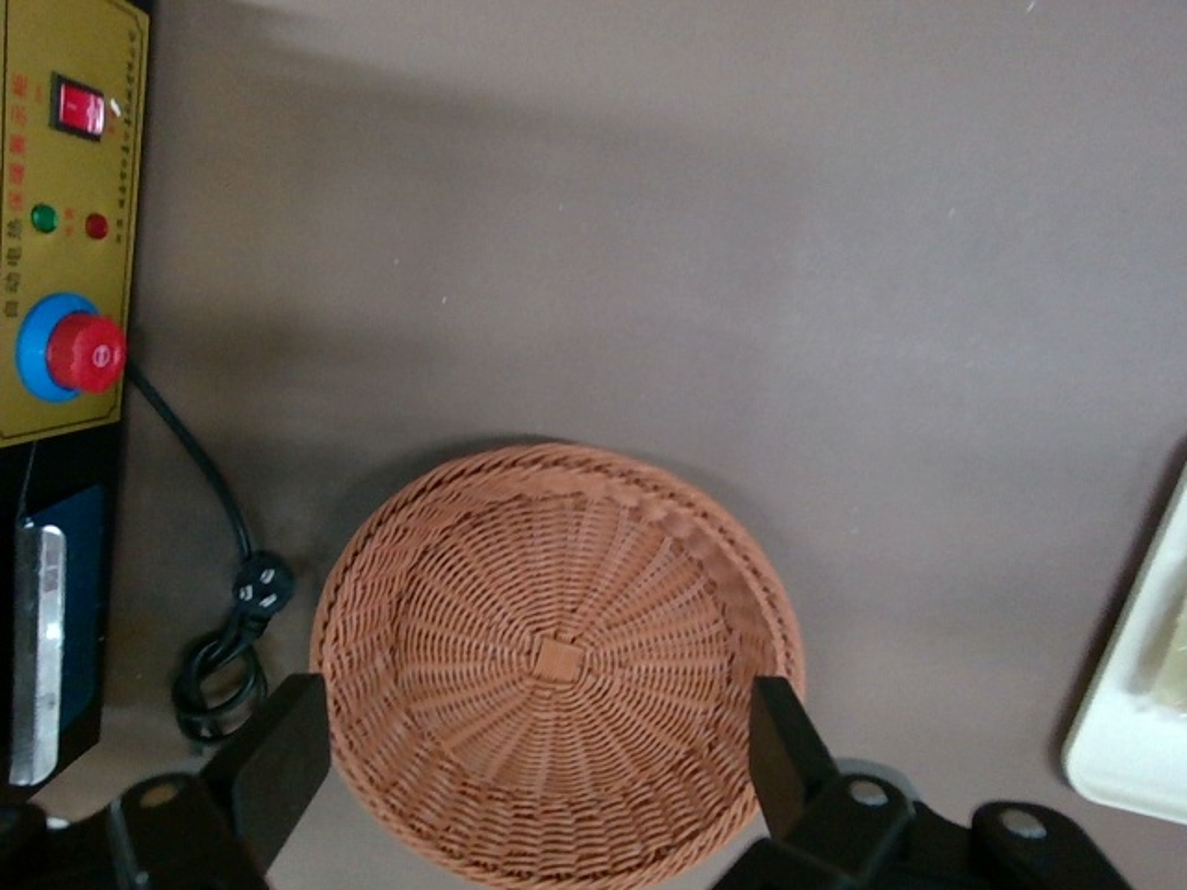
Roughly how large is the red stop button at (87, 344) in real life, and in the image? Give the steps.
Physical size ≈ 4.2 cm
Endpoints: (87, 314), (87, 394)
Size in the image = 394 - 314 = 80 px
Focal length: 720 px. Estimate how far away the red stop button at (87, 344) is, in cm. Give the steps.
Distance from the camera = focal length · physical size / size in the image = 720 · 4.2 / 80 = 37.8 cm
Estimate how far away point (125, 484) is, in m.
0.465
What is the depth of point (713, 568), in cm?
43.6
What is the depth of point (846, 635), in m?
0.474
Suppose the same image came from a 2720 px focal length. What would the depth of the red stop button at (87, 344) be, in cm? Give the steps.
Distance from the camera = focal length · physical size / size in the image = 2720 · 4.2 / 80 = 142.8 cm
